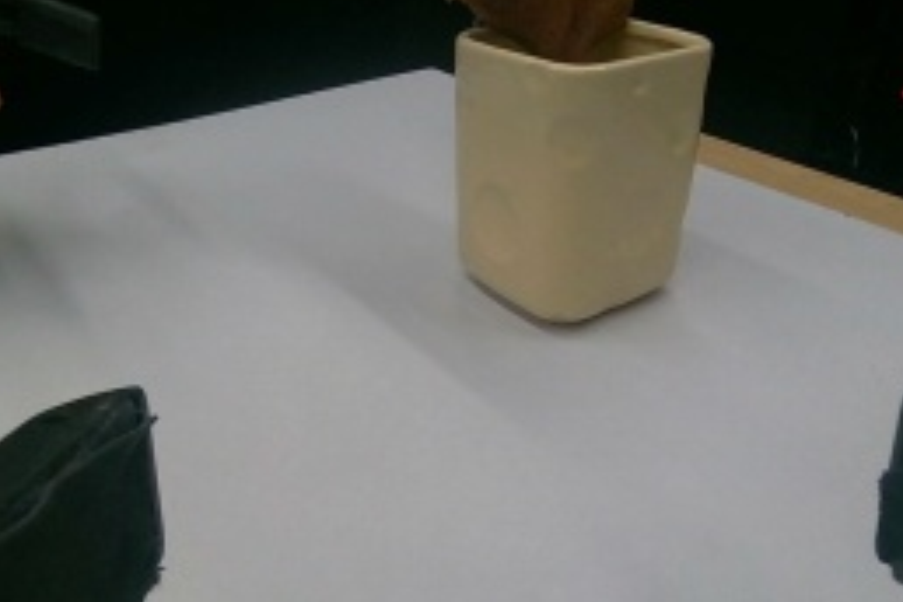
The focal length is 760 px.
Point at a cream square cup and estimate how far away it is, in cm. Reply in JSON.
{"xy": [575, 131], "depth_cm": 27.4}
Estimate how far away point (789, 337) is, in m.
0.321
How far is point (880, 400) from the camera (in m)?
0.284
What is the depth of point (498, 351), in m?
0.315
